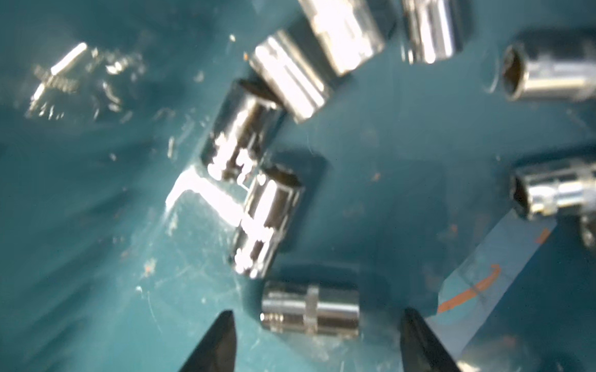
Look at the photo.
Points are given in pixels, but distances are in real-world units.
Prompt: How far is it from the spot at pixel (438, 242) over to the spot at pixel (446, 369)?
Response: 28mm

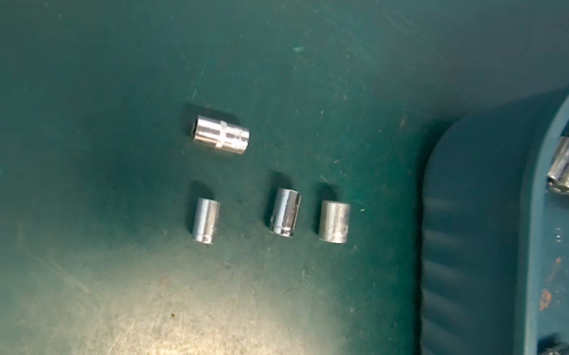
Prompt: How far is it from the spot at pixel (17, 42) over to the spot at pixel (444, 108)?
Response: 213mm

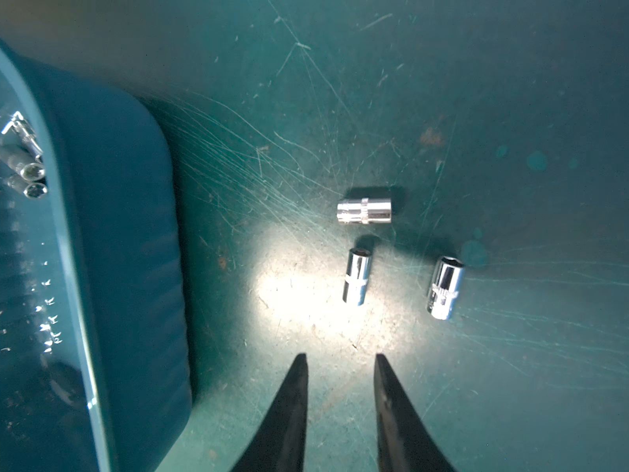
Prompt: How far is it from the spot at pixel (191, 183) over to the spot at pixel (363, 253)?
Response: 109mm

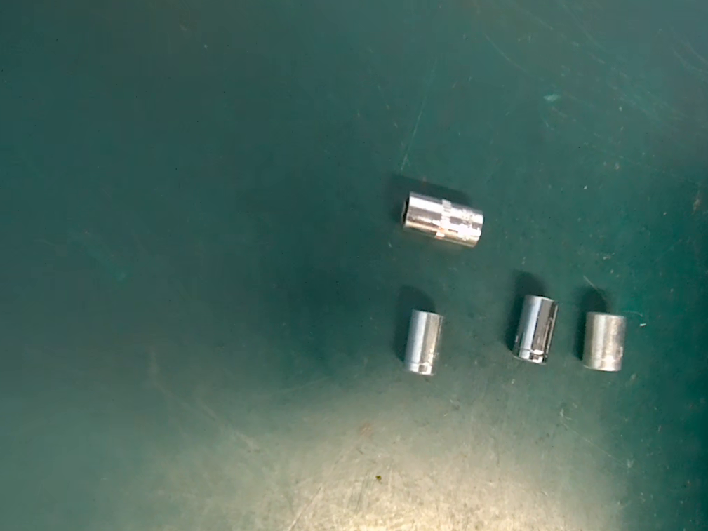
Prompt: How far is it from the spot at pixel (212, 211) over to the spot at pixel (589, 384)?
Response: 138mm

